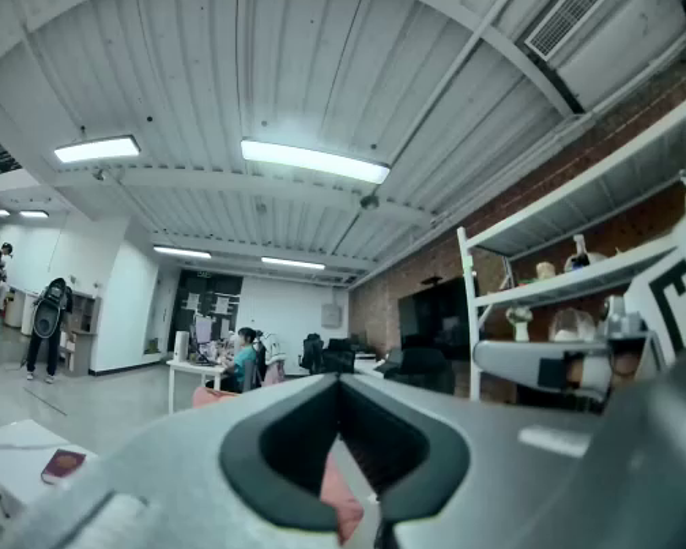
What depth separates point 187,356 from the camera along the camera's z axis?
6.489 feet

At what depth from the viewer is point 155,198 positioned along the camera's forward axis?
2.43m

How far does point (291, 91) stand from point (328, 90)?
0.963ft

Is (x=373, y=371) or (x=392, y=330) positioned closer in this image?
(x=373, y=371)

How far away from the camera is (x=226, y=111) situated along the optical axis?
1387 millimetres

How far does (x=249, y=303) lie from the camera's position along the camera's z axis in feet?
17.80

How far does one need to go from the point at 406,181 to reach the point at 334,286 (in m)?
4.30

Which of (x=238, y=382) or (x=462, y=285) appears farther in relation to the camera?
(x=238, y=382)

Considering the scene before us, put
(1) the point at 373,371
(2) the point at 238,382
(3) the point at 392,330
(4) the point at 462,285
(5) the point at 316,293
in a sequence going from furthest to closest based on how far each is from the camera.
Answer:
1. (5) the point at 316,293
2. (3) the point at 392,330
3. (1) the point at 373,371
4. (2) the point at 238,382
5. (4) the point at 462,285

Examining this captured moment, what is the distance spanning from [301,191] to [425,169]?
1475 millimetres

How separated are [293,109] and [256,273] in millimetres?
4669

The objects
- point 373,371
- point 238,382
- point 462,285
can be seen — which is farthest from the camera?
point 373,371

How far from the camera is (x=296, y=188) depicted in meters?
2.39

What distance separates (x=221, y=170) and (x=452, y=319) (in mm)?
3043

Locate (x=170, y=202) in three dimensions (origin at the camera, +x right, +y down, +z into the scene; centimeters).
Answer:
(-276.1, -117.9, 259.4)

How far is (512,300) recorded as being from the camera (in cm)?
107.9

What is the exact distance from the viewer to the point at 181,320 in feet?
15.77

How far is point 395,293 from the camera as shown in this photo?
3.80m

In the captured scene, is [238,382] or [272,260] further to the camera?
[272,260]

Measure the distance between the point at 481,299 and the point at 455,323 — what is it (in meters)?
0.56

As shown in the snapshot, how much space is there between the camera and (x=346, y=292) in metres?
6.26

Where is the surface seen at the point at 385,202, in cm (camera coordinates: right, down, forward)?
(58.7, -98.0, 268.7)

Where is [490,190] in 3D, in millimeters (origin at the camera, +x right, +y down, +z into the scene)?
(1542, -874, 1810)
